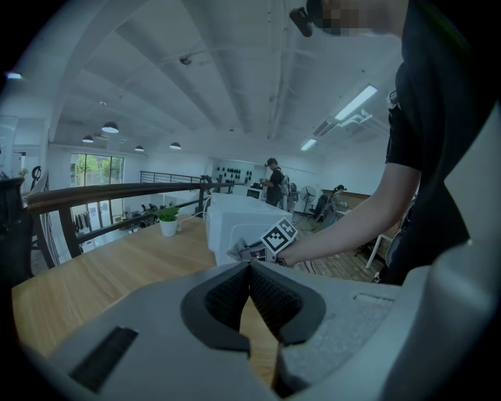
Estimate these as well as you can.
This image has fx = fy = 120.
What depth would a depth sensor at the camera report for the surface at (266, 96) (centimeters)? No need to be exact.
approximately 262 cm
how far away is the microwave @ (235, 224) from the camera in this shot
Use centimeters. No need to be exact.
approximately 40 cm
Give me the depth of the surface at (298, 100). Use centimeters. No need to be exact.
approximately 243 cm
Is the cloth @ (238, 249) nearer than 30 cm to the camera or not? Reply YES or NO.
NO
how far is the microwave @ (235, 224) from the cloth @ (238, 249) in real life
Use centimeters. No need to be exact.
approximately 9 cm
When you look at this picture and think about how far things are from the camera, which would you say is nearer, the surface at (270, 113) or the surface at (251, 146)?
the surface at (270, 113)
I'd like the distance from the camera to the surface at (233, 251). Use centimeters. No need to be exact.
approximately 40 cm
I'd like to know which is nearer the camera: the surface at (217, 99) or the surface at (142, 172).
the surface at (217, 99)
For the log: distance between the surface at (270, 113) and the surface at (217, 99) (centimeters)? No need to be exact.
approximately 181 cm
